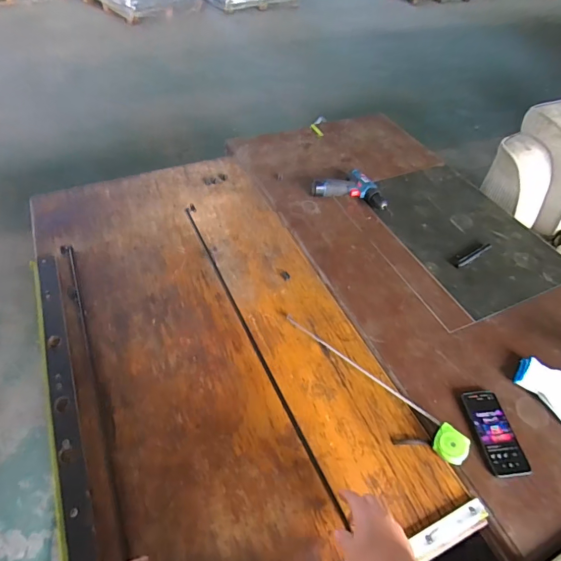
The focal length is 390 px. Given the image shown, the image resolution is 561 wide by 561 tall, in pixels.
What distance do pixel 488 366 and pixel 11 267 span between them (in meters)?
2.185

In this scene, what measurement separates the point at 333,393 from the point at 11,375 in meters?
1.561

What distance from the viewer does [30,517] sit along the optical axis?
128.8cm

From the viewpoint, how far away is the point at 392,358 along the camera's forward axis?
86.3 centimetres

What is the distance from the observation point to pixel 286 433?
74.3 centimetres

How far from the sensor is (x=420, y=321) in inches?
36.51

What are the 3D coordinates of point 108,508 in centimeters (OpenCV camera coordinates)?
(-28.4, 37.8, 65.0)

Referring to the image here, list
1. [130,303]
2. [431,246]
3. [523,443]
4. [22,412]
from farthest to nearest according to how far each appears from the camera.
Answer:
1. [22,412]
2. [431,246]
3. [130,303]
4. [523,443]

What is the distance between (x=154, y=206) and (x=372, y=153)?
79.5cm

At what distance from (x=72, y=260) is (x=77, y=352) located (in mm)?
281

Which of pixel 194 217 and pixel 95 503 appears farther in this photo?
pixel 194 217

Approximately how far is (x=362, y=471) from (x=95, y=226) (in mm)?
908

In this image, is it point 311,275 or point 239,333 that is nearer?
point 239,333

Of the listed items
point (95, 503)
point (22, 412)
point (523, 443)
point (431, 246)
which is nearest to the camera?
point (95, 503)

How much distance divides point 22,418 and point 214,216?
1.103m

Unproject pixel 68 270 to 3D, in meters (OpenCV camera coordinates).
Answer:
(-0.525, -0.025, 0.971)

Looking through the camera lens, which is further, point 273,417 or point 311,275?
point 311,275

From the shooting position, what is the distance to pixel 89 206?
1138 mm

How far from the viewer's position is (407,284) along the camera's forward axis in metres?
1.015

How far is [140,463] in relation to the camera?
2.313 feet

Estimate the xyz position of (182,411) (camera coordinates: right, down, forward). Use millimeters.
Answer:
(-192, 255, 767)

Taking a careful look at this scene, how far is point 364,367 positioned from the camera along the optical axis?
85.3 cm

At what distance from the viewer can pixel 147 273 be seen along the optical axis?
3.238 feet
